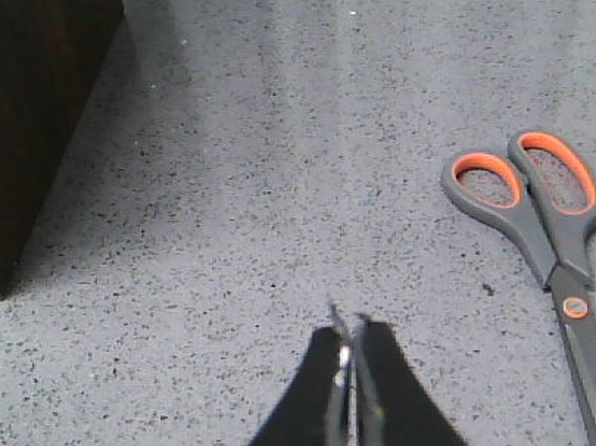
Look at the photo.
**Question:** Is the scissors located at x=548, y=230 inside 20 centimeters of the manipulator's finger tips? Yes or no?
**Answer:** no

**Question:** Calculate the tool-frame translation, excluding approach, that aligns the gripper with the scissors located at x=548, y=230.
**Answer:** 9.9 centimeters right and 7.5 centimeters down

